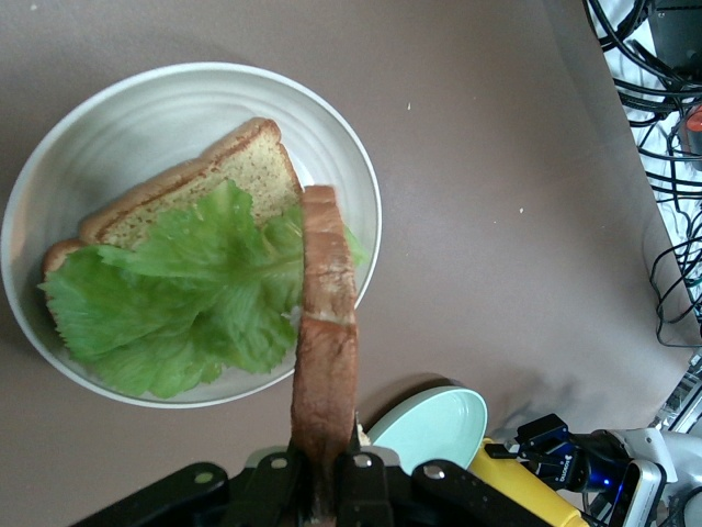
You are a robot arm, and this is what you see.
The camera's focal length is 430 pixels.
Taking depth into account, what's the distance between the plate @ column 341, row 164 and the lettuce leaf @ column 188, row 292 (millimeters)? roughly 120 millimetres
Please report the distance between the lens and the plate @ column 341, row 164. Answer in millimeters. roughly 266 millimetres
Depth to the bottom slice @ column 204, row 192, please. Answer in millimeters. roughly 214 millimetres
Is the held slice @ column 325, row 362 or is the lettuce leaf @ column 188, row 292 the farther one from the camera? the lettuce leaf
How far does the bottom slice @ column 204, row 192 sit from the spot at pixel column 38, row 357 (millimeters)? roughly 131 millimetres
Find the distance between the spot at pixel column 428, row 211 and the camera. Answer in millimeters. roughly 344 millimetres
